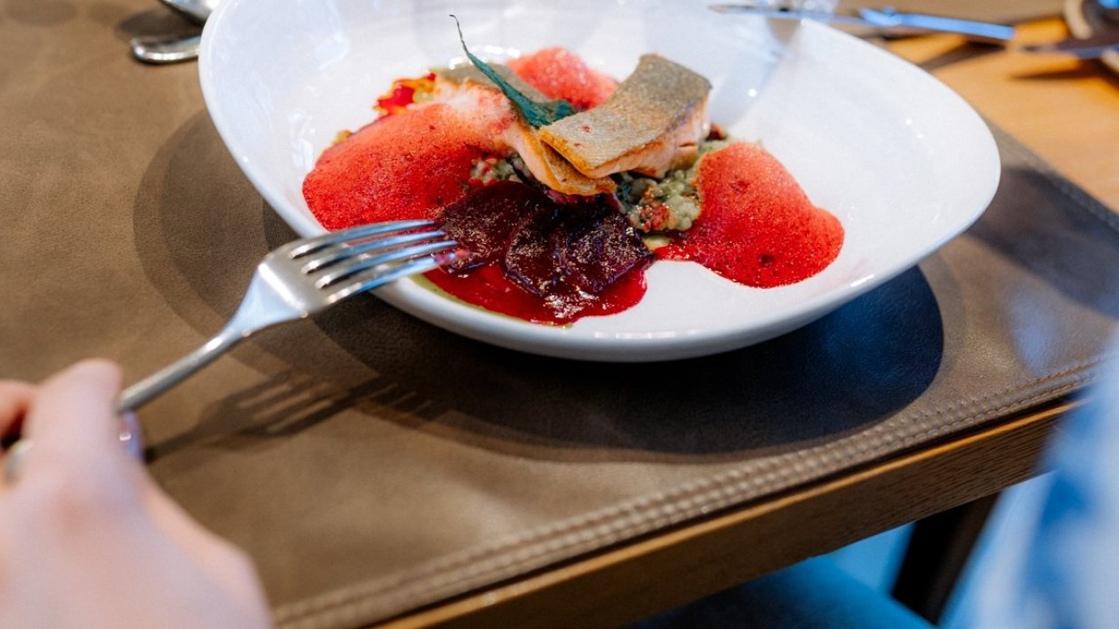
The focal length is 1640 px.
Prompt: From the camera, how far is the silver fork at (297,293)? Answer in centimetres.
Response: 49.4 cm

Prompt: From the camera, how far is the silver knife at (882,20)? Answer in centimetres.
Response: 70.3 cm

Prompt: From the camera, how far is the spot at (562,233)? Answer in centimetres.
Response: 53.9 cm

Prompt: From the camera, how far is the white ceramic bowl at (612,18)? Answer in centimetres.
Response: 65.3 cm

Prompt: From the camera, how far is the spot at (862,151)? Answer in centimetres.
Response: 60.0 cm

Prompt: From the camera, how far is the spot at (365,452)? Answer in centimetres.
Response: 49.2 cm

